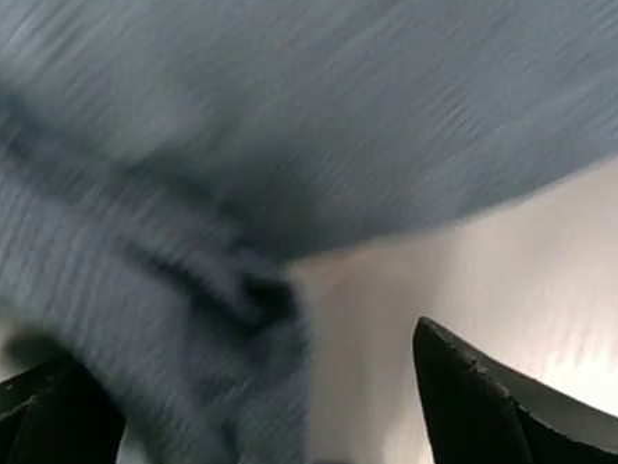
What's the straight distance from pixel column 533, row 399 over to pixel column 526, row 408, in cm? Approximately 0.6 cm.
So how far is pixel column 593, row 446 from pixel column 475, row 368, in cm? approx 3.9 cm
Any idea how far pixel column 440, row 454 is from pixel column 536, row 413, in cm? Roughly 4.5 cm.
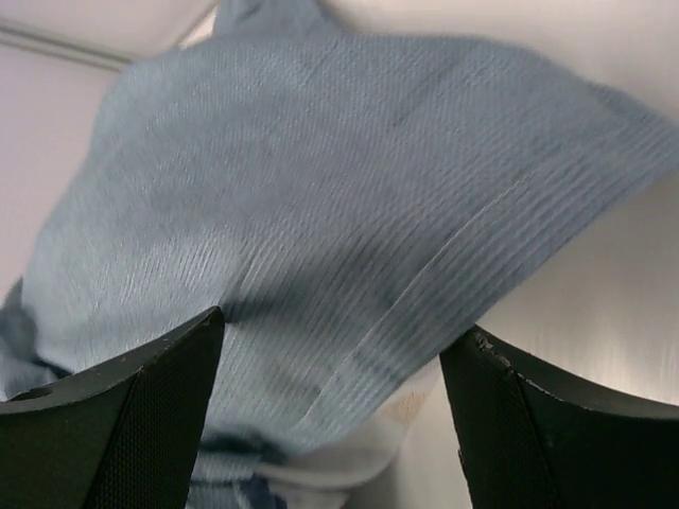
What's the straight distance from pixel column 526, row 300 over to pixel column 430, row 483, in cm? Approximately 12.2 cm.
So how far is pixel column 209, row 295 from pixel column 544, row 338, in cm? approx 14.6 cm
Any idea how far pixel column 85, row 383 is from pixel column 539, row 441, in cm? Roughly 8.7 cm.
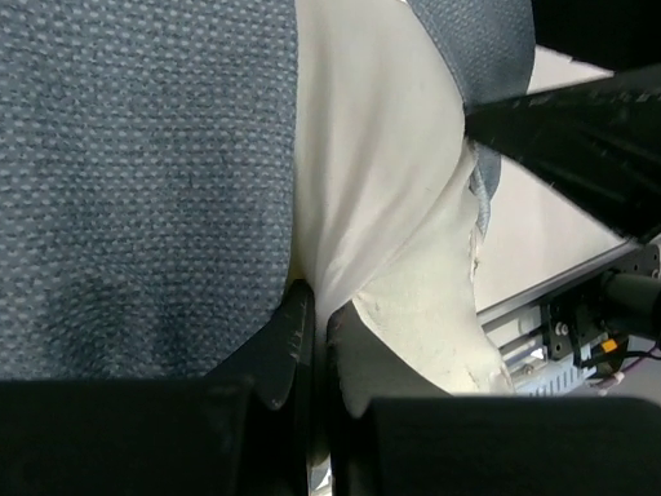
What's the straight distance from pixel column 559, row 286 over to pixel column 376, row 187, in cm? Approximately 42.9 cm.
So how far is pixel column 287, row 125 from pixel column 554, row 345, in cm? approx 46.1 cm
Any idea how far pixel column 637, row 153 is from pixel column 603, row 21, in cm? Roughly 8.9 cm.
